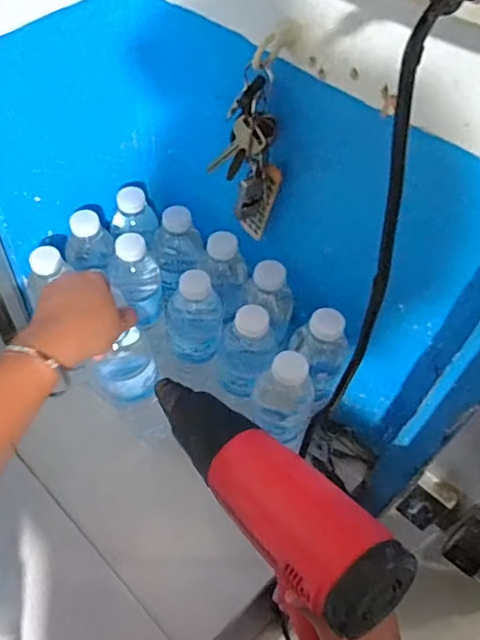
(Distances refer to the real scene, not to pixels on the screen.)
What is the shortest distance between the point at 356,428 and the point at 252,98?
15.74 inches

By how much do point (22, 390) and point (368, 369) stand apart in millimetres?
370

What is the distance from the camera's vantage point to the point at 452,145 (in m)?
0.389

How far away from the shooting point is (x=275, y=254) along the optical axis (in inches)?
22.71

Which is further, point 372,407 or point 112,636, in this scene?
point 372,407

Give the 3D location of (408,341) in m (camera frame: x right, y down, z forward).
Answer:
(0.152, 0.021, 0.521)

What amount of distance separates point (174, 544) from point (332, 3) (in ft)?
1.710

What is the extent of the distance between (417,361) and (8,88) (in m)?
0.444

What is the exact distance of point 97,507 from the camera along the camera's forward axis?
23.27 inches

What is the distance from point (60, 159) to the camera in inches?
22.52

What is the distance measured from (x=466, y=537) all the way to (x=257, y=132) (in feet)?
1.178

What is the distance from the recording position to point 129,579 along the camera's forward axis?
1.834ft

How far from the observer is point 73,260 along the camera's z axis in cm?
61.6

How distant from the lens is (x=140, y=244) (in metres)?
0.573

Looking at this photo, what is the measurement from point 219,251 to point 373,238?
165 millimetres

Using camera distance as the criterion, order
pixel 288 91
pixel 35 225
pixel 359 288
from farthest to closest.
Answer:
pixel 35 225 > pixel 359 288 > pixel 288 91

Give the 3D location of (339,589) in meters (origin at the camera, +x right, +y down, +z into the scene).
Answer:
(0.060, 0.167, 0.336)

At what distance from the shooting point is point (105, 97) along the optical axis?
577mm

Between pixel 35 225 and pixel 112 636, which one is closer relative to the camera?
pixel 112 636

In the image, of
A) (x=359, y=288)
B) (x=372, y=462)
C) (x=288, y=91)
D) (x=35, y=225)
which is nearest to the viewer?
(x=288, y=91)

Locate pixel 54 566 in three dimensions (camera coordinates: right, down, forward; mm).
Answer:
(-201, 268, 559)

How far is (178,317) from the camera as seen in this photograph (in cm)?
59.9
